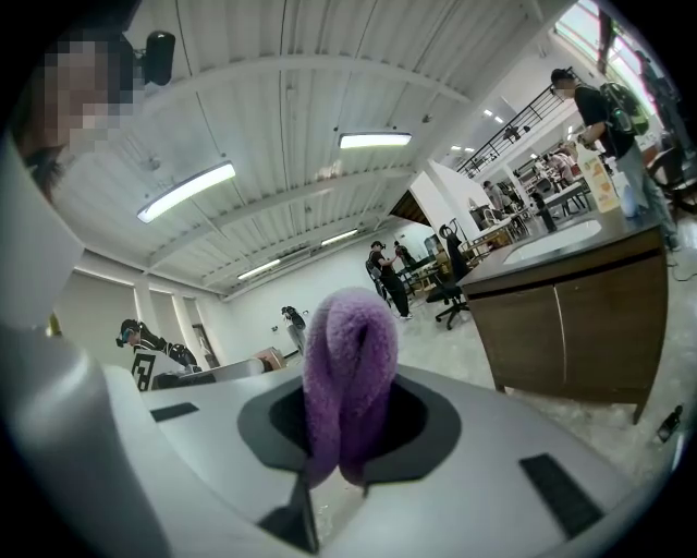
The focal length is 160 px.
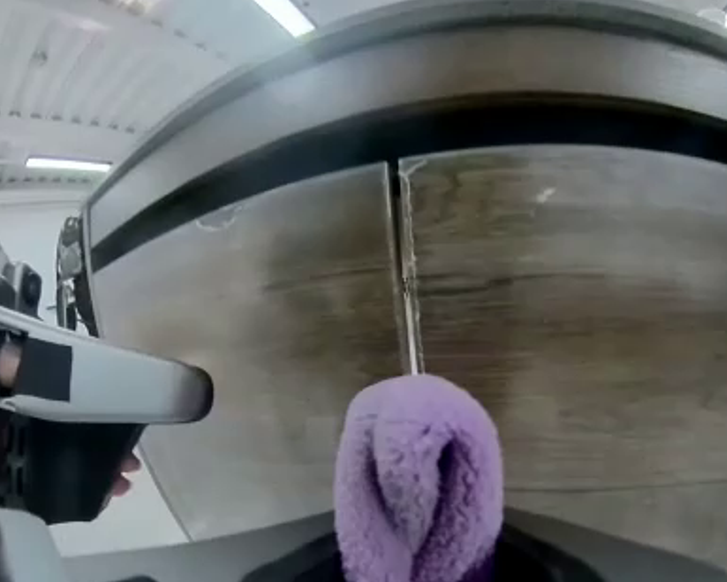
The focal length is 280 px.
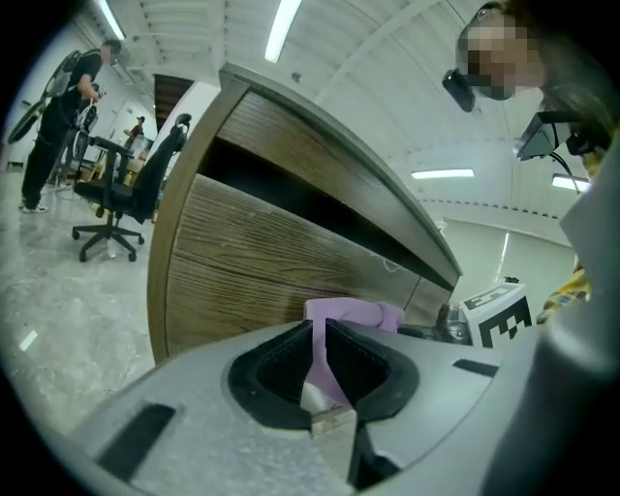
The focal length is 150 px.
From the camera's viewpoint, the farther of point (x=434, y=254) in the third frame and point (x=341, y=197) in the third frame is point (x=434, y=254) in the third frame.
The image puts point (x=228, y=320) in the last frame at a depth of 0.1 m.
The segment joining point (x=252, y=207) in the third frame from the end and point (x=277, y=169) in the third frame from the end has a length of 0.7 m.
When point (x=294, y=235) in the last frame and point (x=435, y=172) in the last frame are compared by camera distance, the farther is point (x=435, y=172) in the last frame.
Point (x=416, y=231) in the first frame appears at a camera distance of 5.4 m.
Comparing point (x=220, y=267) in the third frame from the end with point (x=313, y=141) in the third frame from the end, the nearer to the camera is point (x=313, y=141) in the third frame from the end.
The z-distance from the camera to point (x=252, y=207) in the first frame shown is 2.2 m.
